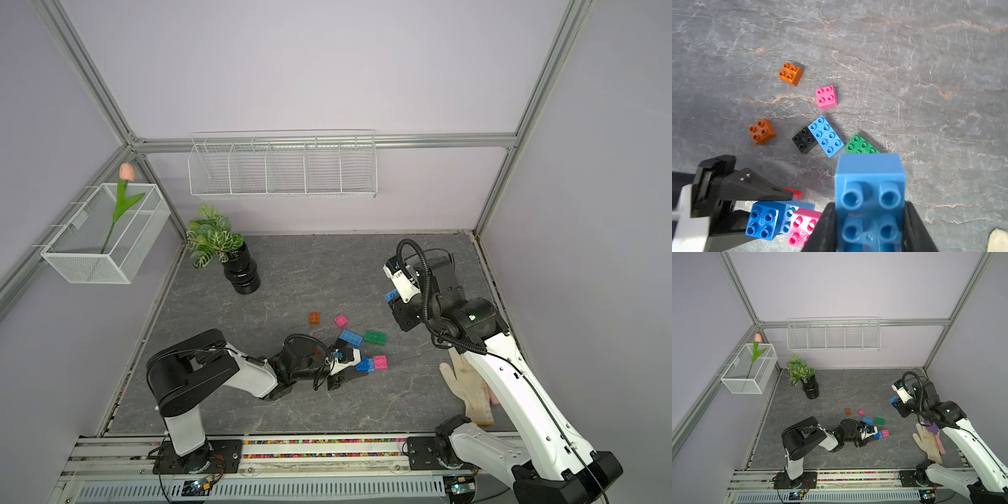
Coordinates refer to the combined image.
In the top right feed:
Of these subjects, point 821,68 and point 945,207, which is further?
point 821,68

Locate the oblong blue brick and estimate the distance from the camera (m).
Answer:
[870, 224], 0.086 m

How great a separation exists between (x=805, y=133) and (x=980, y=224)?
306 mm

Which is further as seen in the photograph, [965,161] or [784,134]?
[784,134]

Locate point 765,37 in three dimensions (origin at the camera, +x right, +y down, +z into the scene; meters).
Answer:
(-0.154, -0.175, 0.409)

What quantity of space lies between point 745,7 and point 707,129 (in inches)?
10.12

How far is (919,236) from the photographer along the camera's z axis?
0.07 metres

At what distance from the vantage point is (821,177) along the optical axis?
337 mm

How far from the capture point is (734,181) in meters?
0.22

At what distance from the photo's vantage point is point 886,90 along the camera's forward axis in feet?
1.10

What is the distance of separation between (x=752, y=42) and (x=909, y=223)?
0.44 metres

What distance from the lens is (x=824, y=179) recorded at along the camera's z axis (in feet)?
1.10

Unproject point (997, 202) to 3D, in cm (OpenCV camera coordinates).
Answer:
(24.7, 11.1, 27.3)

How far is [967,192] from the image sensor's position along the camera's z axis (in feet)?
0.93

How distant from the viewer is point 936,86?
318mm

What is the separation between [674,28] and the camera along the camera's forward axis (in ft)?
1.51

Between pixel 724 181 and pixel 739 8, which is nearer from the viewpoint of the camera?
pixel 724 181

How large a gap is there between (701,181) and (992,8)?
52.6 centimetres
